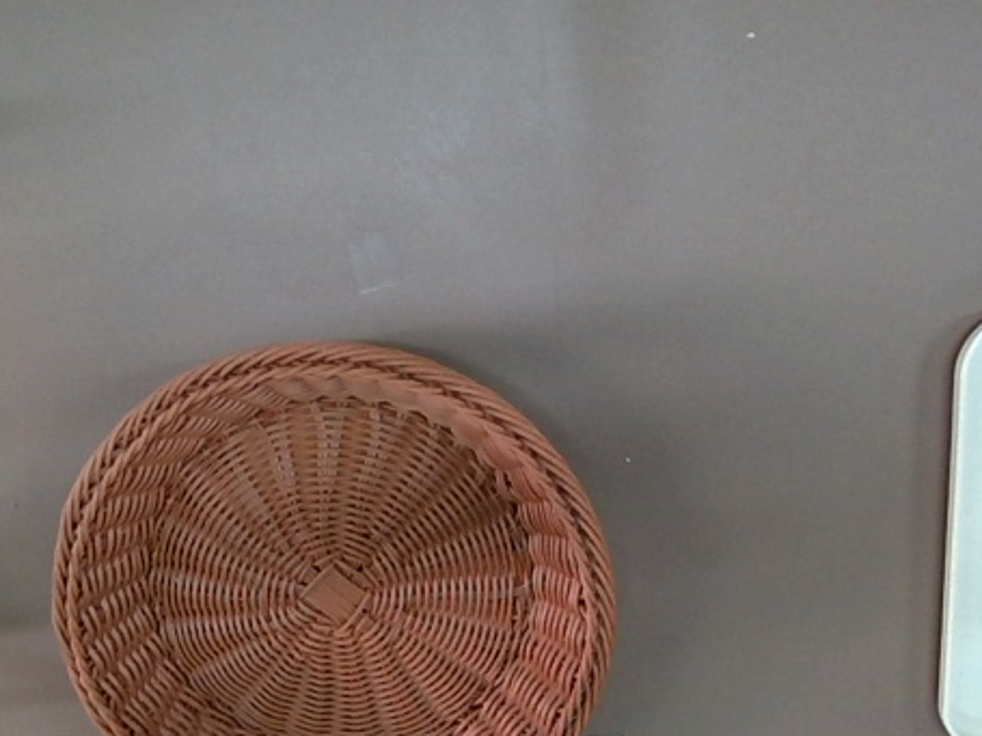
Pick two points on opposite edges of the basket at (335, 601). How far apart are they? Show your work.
True span ≈ 29.3 cm
Edges: (55, 598), (614, 598)
Apparent span = 614 - 55 = 559 px
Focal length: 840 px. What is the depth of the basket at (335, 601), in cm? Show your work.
Depth = focal length × true span / apparent span = 840 × 29.3 / 559 = 44.0 cm
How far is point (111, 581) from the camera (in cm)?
46.2
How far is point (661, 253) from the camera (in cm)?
44.1
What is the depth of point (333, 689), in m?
0.50
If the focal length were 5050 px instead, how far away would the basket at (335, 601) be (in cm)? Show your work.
Depth = focal length × true span / apparent span = 5050 × 29.3 / 559 = 264.7 cm
